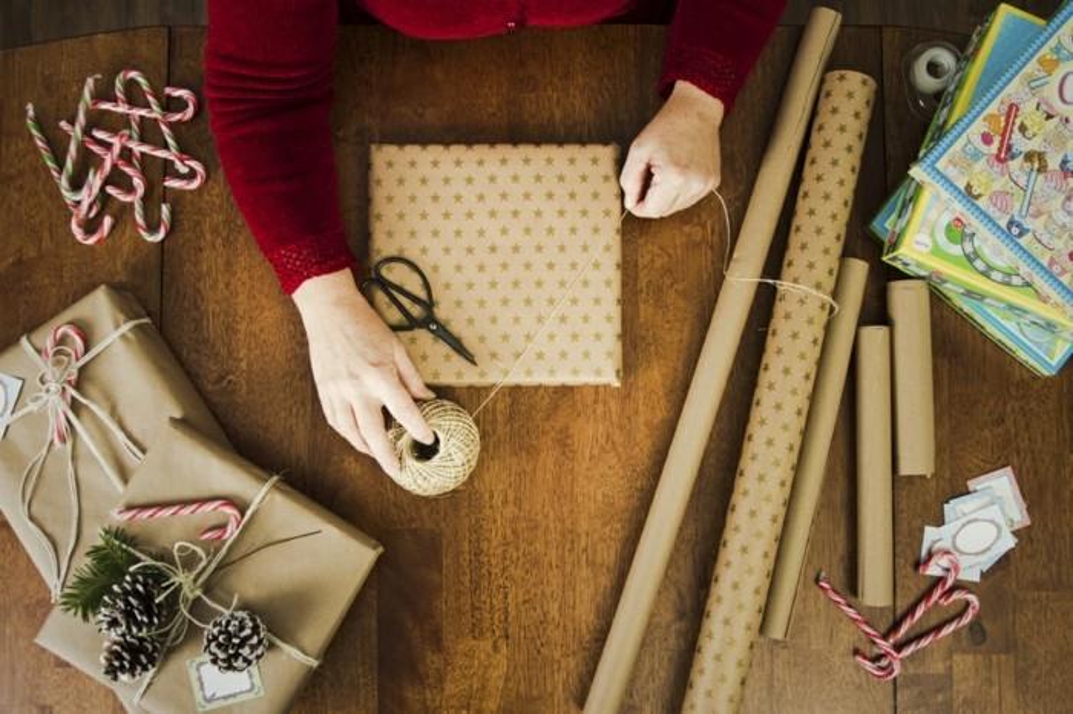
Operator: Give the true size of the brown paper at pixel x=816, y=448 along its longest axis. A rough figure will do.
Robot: 0.4 meters
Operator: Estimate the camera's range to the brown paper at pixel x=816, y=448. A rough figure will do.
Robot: 1.4 meters
